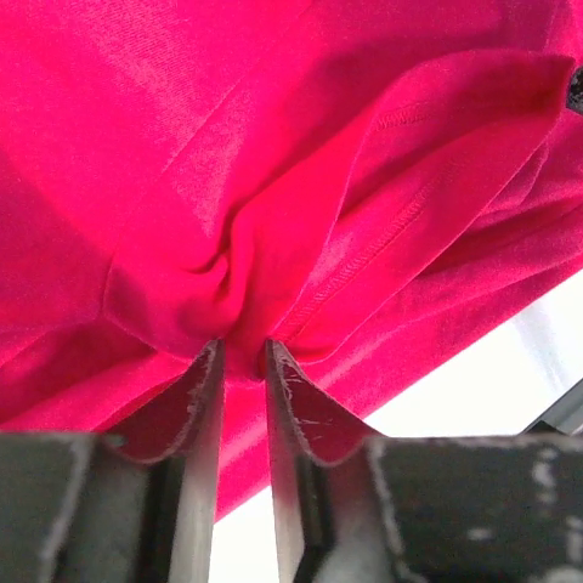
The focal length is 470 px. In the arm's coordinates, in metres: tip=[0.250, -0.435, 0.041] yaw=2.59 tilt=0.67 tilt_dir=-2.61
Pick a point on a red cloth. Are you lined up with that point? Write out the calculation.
Red cloth: at (106, 185)
Spot straight below the gripper: (241, 347)
Gap right in the image ≈ -0.036 m
Gap up in the image ≈ 0.052 m
Image right, in the arm's axes = (cos(yaw), sin(yaw)) = (cos(2.59), sin(2.59)) = (-0.852, 0.524)
Image up, in the arm's axes = (-sin(yaw), cos(yaw)) = (-0.524, -0.852)
Move = gap right × image right + gap up × image up = -0.036 × (-0.852, 0.524) + 0.052 × (-0.524, -0.852) = (0.003, -0.063) m
Goal = tip + move = (0.250, -0.435) + (0.003, -0.063) = (0.253, -0.498) m
Length of the move = √(0.003² + (-0.063)²) = 0.063 m
Lined up (within 0.02 m)? 0.063 ≥ 0.02, so no
